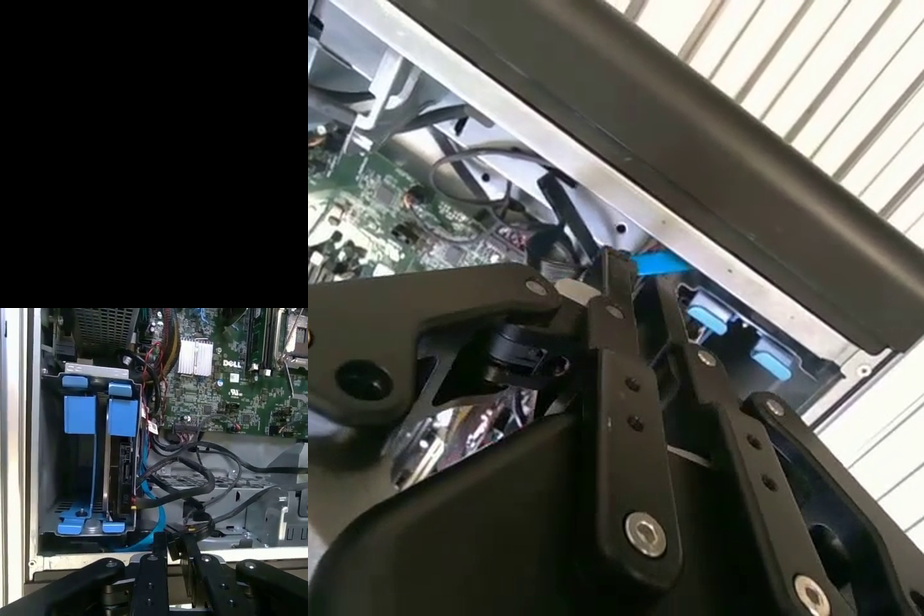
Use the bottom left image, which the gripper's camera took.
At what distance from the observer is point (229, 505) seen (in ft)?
0.889

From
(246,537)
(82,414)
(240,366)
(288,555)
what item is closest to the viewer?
(82,414)

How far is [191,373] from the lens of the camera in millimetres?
327

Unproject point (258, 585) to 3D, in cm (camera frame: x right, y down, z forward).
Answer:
(3.7, 4.4, 8.9)

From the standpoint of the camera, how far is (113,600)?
0.308ft

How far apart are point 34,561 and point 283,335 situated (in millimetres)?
401

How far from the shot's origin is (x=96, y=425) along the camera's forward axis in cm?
18.7

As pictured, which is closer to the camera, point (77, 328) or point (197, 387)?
point (77, 328)

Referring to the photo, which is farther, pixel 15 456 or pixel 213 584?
pixel 15 456

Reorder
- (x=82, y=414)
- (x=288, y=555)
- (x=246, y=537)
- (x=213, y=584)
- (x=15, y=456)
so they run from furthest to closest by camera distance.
(x=15, y=456)
(x=246, y=537)
(x=288, y=555)
(x=82, y=414)
(x=213, y=584)

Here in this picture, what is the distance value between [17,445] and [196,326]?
27.3cm

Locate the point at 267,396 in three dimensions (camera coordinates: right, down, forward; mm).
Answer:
(160, -93, 358)

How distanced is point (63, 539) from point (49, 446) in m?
0.075

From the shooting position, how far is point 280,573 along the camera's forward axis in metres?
0.092

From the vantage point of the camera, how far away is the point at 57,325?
190 millimetres

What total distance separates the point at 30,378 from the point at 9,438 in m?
0.184

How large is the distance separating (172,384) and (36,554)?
24.8 centimetres

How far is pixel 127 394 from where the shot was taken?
0.181m

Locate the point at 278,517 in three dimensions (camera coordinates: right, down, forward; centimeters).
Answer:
(10.7, 4.8, 21.7)

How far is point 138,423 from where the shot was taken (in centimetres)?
19.6

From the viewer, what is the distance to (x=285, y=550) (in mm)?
209

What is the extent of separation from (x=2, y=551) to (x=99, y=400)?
0.840ft

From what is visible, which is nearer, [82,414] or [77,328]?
[82,414]
